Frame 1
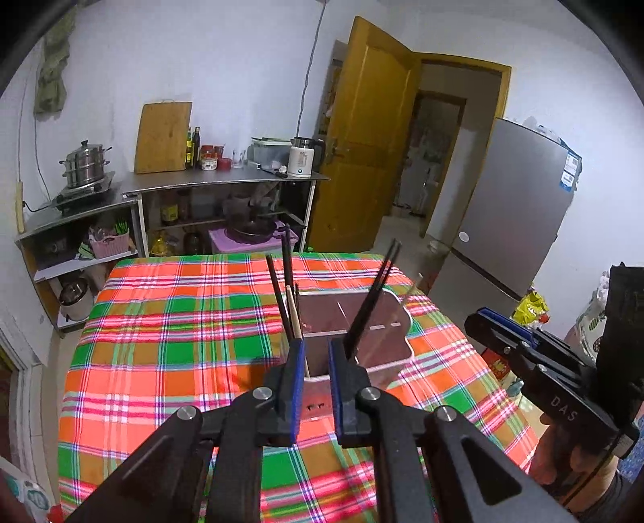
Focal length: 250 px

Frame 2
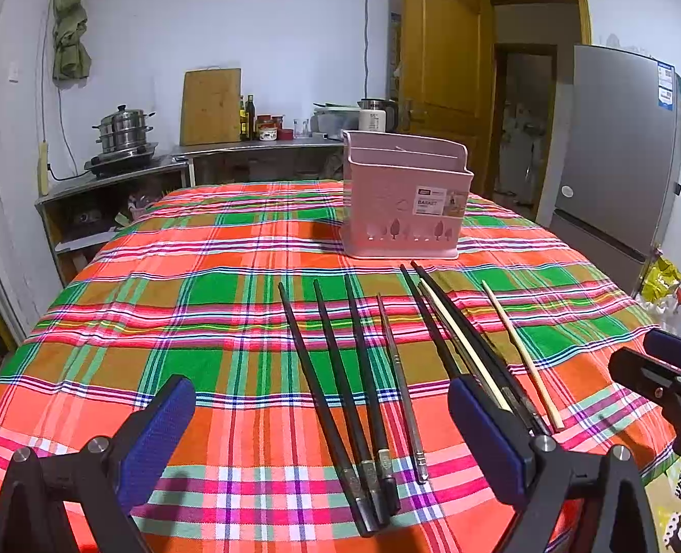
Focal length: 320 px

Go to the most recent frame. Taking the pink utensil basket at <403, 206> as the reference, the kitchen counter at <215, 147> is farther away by 0.95 m.
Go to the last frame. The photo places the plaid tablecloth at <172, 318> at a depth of 0.24 m.
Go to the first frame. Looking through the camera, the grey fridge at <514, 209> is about 0.84 m away.
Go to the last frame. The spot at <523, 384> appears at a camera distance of 0.20 m.
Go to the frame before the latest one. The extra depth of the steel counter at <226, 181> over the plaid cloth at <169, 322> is 0.73 m.
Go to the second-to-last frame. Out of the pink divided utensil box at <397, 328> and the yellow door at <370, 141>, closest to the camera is the pink divided utensil box.
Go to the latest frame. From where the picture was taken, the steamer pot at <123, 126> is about 1.04 m away.
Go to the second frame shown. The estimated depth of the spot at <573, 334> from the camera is 0.25 m.
